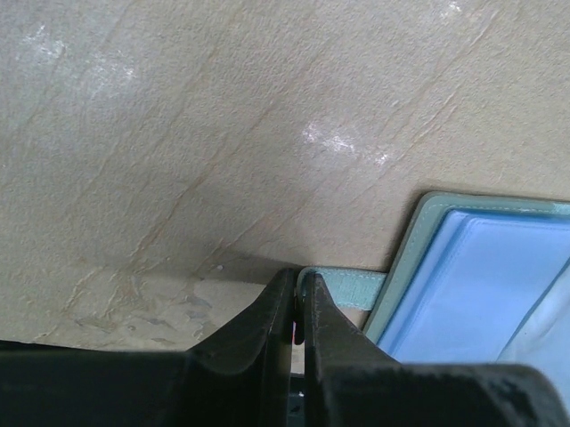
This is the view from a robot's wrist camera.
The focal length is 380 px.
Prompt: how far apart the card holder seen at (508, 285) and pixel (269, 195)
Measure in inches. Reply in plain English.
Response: I'd say 4.5 inches.

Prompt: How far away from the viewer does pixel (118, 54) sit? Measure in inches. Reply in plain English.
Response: Roughly 3.9 inches from the viewpoint.

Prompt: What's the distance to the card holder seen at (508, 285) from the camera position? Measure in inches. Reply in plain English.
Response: About 6.2 inches.

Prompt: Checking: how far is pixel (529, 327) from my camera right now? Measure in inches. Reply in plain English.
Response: About 6.9 inches.

